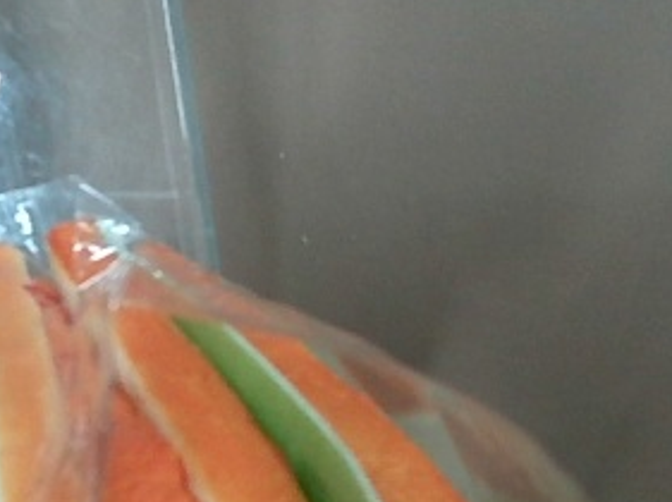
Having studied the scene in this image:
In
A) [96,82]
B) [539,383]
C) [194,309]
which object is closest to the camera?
[194,309]

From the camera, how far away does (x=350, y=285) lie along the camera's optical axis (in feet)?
1.135

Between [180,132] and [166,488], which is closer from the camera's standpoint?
[166,488]

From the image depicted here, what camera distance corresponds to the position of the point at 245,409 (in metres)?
0.136

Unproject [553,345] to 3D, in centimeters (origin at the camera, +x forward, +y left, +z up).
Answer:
(35.9, -8.3, -3.7)

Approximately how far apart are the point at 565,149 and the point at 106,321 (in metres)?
0.248

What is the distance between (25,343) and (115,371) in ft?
0.069

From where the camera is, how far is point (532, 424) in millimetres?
358

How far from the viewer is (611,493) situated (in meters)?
0.364

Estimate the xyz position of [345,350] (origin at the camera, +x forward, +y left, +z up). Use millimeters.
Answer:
(341, -3, -37)

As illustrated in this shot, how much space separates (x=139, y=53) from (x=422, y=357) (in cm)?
15.2

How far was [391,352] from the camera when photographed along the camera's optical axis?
1.145 ft

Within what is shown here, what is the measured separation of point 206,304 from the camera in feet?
0.512

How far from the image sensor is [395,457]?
124 millimetres

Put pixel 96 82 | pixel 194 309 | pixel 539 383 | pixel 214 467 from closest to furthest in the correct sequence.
pixel 214 467, pixel 194 309, pixel 96 82, pixel 539 383

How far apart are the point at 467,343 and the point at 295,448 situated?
0.757 feet

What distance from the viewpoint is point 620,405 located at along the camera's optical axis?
14.32 inches

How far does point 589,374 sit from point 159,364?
0.840 ft

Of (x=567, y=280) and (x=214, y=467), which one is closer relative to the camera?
(x=214, y=467)

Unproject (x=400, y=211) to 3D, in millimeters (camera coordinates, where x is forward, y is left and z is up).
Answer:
(348, -23, 14)

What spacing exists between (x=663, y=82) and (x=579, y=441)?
140 mm

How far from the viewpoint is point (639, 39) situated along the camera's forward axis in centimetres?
36.1

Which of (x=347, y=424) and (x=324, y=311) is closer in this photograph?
(x=347, y=424)
